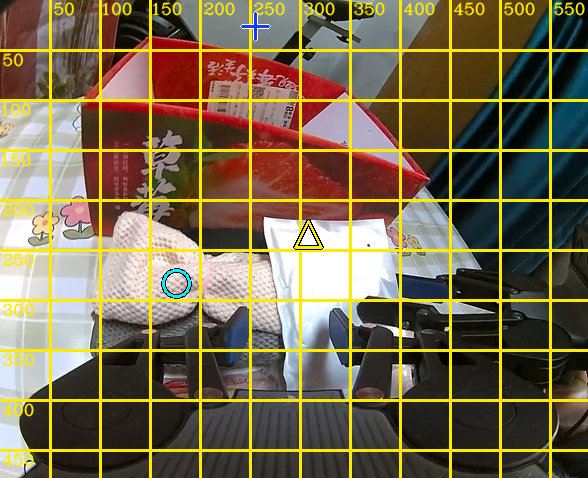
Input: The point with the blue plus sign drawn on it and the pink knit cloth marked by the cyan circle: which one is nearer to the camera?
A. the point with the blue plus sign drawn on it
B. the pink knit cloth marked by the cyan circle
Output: B.
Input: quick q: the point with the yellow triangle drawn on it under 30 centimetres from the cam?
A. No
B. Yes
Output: B.
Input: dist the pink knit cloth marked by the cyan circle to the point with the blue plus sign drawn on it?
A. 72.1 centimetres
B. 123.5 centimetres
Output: B.
